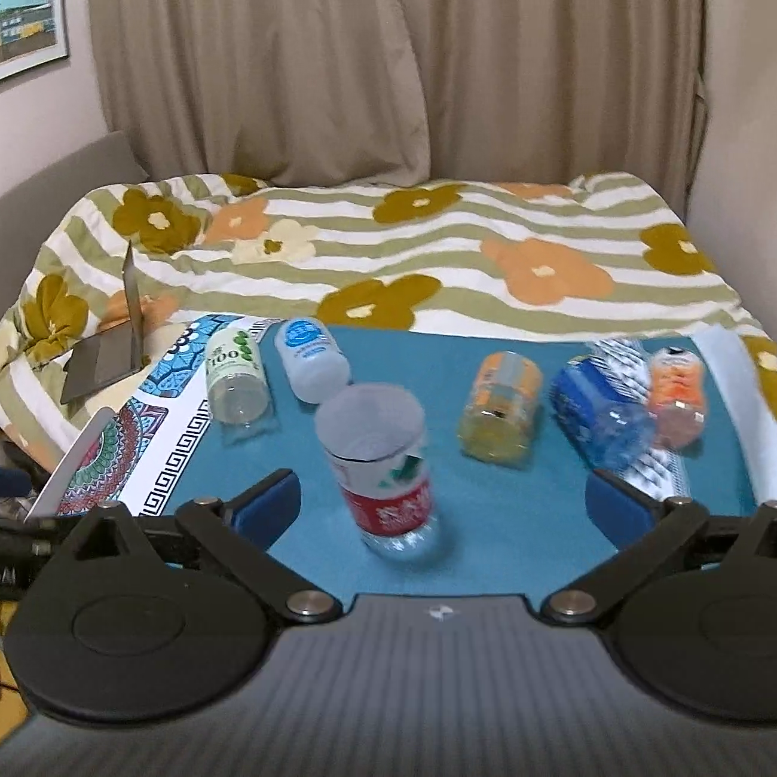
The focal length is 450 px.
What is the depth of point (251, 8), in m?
1.027
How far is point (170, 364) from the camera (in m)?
0.475
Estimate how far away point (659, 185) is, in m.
1.319
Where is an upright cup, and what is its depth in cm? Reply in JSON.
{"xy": [382, 467], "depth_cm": 23.1}
